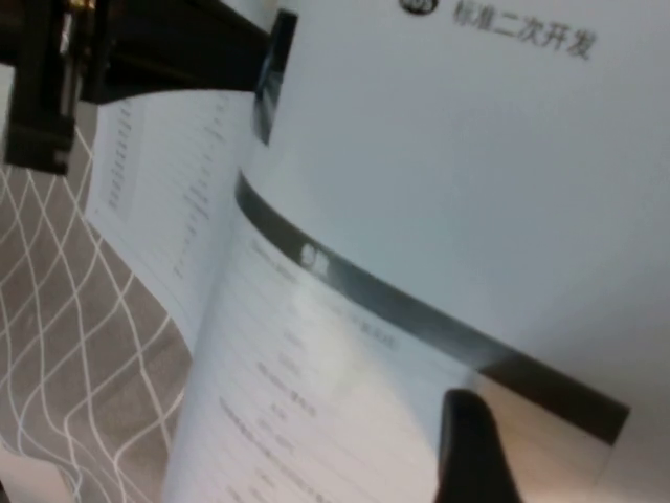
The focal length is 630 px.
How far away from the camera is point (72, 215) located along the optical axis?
1.485 feet

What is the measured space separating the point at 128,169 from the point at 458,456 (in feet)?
1.046

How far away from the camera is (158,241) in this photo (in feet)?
1.122

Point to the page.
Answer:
[471,157]

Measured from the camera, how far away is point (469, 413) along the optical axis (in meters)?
0.103

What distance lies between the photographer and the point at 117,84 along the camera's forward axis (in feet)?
0.813

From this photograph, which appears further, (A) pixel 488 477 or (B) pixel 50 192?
(B) pixel 50 192

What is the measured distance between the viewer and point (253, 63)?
0.255 meters

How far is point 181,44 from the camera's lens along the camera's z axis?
244 mm

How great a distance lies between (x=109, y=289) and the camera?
398mm

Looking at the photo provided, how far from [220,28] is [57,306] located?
27.8 centimetres

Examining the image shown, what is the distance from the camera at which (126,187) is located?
0.371m

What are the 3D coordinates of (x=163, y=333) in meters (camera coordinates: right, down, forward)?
(-0.090, 0.037, 0.340)

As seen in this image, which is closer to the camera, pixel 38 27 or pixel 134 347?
pixel 38 27

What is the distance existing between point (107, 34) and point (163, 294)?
0.150 metres

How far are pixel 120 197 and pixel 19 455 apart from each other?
0.204 metres

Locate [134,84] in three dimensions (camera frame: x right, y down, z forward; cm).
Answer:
(-7.8, -7.1, 25.2)

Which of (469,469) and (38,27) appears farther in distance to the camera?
(38,27)
